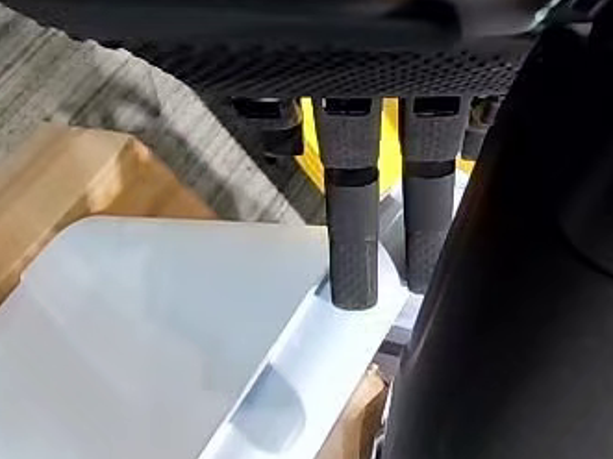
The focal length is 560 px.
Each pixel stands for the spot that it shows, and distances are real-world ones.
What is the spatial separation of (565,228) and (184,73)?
6.0 cm

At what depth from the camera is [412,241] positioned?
18.2cm

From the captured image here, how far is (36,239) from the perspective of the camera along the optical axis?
45.3 centimetres

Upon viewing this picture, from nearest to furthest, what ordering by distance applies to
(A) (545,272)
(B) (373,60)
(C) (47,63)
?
(A) (545,272) → (B) (373,60) → (C) (47,63)

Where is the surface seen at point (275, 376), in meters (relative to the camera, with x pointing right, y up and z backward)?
(-0.011, -0.055, -0.216)

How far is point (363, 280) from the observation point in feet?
0.645

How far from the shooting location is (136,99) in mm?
633

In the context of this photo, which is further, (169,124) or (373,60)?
(169,124)

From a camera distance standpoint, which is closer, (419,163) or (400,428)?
(400,428)

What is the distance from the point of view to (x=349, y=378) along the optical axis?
0.216m

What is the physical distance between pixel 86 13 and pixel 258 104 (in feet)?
0.175

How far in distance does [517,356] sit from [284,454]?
163mm

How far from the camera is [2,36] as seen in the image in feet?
1.825

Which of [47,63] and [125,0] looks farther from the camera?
[47,63]

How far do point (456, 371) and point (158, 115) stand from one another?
62.6cm

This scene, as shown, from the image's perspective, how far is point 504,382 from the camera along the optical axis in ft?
0.210

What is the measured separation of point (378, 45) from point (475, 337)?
0.119ft

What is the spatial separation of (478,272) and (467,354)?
1.1 cm

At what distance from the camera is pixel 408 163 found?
0.483ft

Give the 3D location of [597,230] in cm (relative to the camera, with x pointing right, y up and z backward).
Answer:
(2.8, 0.0, -5.1)

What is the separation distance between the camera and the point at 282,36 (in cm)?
6.4

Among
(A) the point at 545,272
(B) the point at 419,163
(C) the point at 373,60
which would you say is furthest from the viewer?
(B) the point at 419,163

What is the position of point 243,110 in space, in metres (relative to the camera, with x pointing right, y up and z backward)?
(-0.013, 0.025, -0.121)
